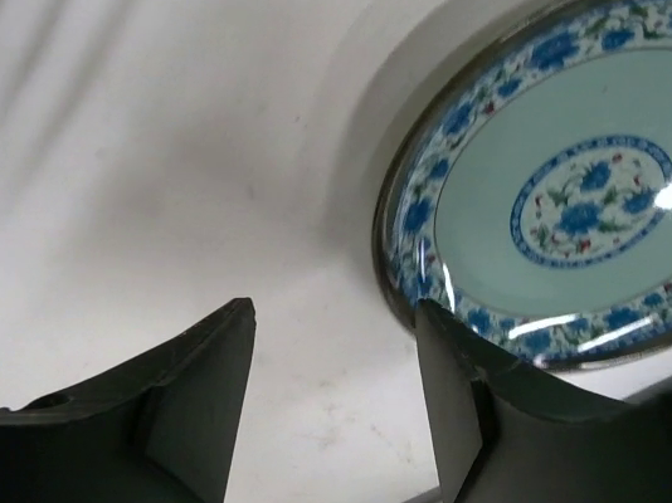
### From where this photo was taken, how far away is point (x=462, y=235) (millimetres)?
Approximately 166mm.

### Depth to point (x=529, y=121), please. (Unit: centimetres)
Looks like 14.0cm.

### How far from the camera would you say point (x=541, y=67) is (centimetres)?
Close to 12.7cm.

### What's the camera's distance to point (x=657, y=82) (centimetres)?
About 13.3cm.

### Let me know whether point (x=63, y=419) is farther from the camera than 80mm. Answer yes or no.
no

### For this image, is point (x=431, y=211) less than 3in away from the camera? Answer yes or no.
no

